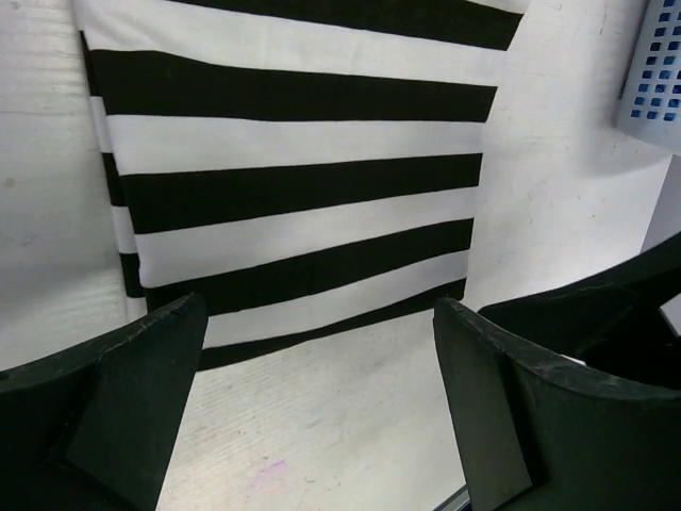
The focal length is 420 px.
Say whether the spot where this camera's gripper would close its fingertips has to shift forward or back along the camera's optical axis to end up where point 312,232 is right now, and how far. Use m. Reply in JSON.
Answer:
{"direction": "forward", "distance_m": 0.064}

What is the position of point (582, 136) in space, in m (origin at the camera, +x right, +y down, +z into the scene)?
(0.219, -0.108, 0.363)

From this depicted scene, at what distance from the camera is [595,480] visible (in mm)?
61

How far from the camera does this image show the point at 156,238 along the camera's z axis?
0.546 ft

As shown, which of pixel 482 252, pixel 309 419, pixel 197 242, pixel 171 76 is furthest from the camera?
pixel 482 252

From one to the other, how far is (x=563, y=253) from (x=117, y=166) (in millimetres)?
416

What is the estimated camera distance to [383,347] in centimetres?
29.2

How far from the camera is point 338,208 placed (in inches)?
8.70

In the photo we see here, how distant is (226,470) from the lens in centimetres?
24.1

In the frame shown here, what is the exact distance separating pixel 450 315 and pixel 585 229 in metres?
0.388

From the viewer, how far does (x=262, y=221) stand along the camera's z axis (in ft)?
0.635

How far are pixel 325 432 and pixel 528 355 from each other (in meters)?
0.224

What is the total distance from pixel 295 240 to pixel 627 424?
0.553ft

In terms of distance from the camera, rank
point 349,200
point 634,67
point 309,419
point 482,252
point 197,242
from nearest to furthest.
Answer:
1. point 197,242
2. point 349,200
3. point 309,419
4. point 482,252
5. point 634,67

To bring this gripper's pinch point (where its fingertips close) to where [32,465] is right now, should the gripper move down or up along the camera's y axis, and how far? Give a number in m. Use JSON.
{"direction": "down", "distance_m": 0.017}

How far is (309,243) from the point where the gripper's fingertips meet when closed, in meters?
0.069

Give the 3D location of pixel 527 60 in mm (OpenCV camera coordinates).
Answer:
(131, -134, 278)

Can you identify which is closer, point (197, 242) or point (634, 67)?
point (197, 242)

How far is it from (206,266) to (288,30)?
0.106 metres

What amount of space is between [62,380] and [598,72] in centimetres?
41.7

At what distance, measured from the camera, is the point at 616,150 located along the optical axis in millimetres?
414

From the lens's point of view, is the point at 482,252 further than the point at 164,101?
Yes

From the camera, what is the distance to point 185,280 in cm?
17.5

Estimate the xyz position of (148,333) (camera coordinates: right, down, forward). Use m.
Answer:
(-0.047, 0.019, 0.106)

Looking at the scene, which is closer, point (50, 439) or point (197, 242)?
point (50, 439)

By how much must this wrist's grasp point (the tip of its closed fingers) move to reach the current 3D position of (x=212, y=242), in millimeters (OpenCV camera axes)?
(-47, -24, 31)

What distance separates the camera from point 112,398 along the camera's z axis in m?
0.089
